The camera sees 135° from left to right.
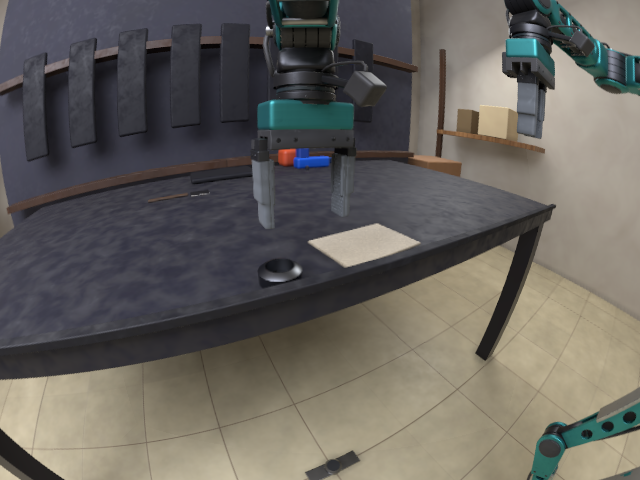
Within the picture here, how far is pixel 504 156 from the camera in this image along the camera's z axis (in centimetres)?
200.1

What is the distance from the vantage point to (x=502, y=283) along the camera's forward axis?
163.6 cm

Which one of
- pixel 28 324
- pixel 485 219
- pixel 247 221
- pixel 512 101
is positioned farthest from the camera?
pixel 512 101

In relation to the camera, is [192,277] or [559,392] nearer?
[192,277]

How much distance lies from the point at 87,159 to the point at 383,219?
4.480 feet

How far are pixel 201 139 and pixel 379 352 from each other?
1.33 meters

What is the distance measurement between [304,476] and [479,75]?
10.235 feet

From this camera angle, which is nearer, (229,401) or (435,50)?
(229,401)

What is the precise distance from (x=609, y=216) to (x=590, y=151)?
0.52m

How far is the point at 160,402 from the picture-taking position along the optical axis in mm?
822

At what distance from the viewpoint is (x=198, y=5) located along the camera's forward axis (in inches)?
35.18

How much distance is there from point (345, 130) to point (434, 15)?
3.26 meters

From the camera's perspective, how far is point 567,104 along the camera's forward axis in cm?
131.1

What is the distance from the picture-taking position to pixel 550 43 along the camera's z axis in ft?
0.67

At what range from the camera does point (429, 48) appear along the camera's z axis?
2351 millimetres

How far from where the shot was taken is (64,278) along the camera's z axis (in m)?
0.30

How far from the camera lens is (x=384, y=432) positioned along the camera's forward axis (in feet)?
2.55

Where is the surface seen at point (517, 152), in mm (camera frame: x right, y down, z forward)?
(1746, -774, 1871)

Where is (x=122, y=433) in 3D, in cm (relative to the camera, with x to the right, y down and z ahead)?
(-74.6, 73.1, 64.3)

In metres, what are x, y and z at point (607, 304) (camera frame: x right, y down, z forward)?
(2.263, 0.508, 1.223)

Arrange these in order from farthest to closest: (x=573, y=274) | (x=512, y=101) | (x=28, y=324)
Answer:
(x=512, y=101) → (x=573, y=274) → (x=28, y=324)

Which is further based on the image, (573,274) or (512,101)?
(512,101)

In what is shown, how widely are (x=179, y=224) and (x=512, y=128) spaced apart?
92.15 inches
